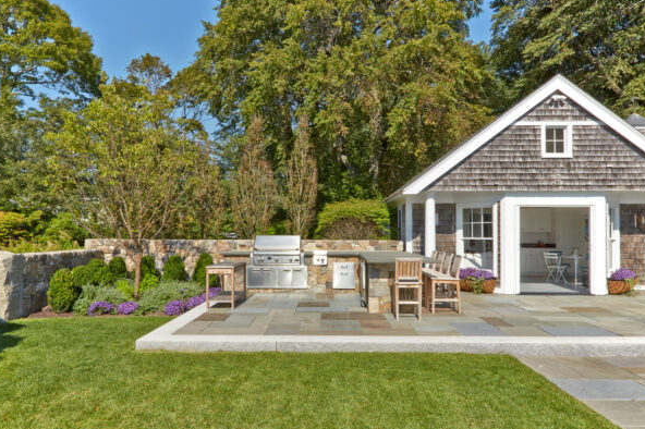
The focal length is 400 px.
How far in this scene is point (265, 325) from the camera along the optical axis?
677 cm

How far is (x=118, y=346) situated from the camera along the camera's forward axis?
234 inches

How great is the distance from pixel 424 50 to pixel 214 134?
15.6 metres

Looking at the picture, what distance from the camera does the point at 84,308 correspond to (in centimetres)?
843

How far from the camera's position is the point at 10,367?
201 inches

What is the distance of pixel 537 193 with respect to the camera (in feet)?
34.0

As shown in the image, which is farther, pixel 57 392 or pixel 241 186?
pixel 241 186

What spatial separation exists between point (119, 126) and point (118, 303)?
13.5ft

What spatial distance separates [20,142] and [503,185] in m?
19.6

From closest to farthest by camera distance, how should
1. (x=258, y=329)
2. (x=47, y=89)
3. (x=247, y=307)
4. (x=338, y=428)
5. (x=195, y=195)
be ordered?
(x=338, y=428) → (x=258, y=329) → (x=247, y=307) → (x=195, y=195) → (x=47, y=89)

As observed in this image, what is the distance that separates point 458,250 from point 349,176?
9097 mm

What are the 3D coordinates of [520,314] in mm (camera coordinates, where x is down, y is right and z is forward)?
(1923, 3814, 7749)

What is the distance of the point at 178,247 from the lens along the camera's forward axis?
12.6 metres

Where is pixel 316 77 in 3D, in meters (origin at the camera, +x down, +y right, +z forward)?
(-5.63, -0.25, 16.47)

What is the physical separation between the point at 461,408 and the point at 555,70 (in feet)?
76.2

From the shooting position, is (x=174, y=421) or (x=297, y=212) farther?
(x=297, y=212)

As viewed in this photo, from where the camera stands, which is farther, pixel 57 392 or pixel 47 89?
pixel 47 89

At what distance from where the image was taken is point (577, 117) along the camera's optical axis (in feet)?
33.9

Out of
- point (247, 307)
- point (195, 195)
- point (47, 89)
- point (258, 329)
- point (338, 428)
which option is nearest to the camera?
point (338, 428)

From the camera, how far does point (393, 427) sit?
3561 mm

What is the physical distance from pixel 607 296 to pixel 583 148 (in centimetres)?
377

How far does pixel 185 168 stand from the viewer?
1115cm

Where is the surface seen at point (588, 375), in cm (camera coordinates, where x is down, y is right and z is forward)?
(196, 325, 491)
